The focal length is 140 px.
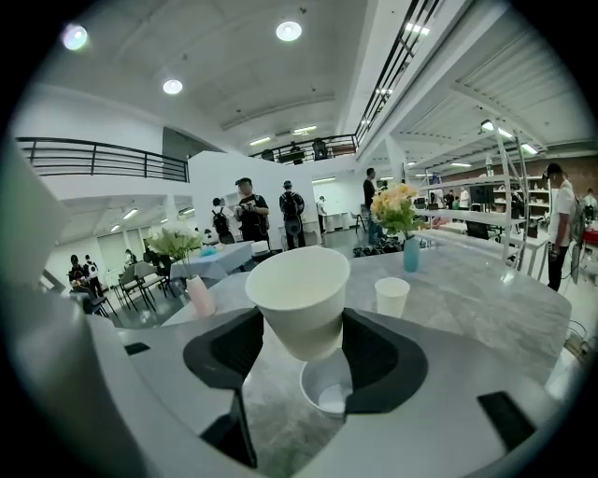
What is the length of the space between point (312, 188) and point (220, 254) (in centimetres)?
301.5

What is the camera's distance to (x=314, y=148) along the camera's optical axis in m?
4.67

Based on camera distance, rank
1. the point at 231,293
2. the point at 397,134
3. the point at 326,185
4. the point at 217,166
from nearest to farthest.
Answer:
the point at 231,293 < the point at 397,134 < the point at 217,166 < the point at 326,185

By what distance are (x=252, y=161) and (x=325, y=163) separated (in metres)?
2.52

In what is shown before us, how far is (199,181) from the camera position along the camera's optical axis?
11.590 ft

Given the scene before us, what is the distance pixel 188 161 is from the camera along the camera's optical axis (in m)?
3.52

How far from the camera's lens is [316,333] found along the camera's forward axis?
0.07 meters

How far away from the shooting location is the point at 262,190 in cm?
347.8

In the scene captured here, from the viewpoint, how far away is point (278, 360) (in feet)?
0.69

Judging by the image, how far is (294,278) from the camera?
0.08m

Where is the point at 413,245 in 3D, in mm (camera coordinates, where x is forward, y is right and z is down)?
(391, 363, 13)

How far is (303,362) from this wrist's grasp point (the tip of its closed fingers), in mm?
185

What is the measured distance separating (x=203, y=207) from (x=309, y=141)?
4.32 metres

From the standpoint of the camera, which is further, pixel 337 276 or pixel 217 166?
pixel 217 166

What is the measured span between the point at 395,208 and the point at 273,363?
19.15 inches

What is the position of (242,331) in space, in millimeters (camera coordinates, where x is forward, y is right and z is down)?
(66, -33, 50)

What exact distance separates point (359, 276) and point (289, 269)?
444 mm

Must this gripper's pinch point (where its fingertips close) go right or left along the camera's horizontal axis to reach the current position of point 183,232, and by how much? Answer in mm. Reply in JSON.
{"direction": "left", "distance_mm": 328}

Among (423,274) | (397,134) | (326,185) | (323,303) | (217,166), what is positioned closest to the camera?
(323,303)

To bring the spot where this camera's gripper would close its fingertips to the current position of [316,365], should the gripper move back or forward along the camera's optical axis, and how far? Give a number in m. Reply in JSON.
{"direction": "forward", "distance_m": 0.085}

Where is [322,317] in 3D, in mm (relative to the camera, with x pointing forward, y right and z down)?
(70, 11, 41)

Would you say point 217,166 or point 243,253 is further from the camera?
point 217,166

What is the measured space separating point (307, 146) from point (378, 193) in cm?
560.3

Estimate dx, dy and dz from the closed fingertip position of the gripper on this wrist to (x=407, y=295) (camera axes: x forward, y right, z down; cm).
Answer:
(20.1, 28.6, 9.1)

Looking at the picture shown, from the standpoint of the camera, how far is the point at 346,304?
1.109 feet

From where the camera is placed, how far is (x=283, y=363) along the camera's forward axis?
0.663 feet

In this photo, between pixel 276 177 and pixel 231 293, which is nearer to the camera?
pixel 231 293
